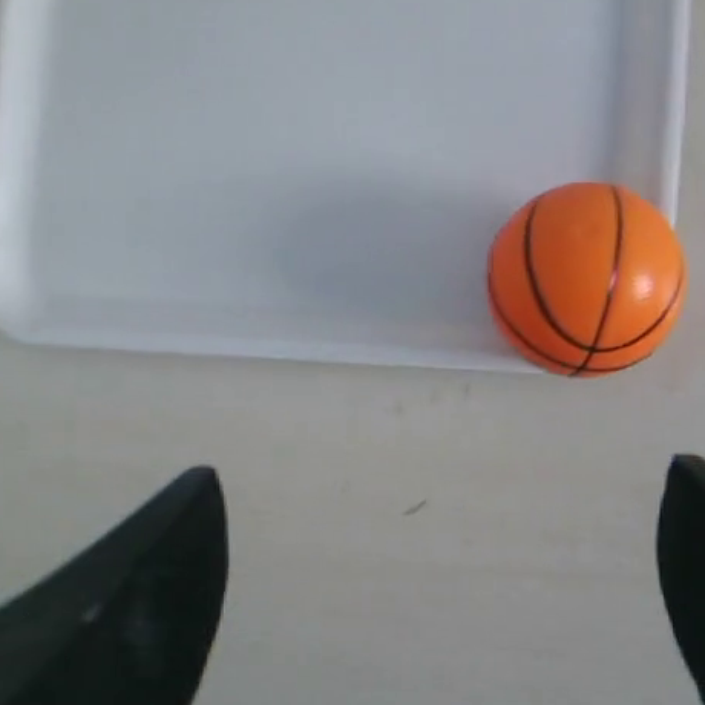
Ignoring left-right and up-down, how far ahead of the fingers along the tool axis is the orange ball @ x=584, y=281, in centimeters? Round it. Around 10 centimeters.
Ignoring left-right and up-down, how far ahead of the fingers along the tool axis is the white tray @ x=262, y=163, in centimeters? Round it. Around 19 centimeters.
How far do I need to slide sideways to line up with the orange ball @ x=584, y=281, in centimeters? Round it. 4 centimeters to the right.
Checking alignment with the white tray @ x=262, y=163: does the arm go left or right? Left.
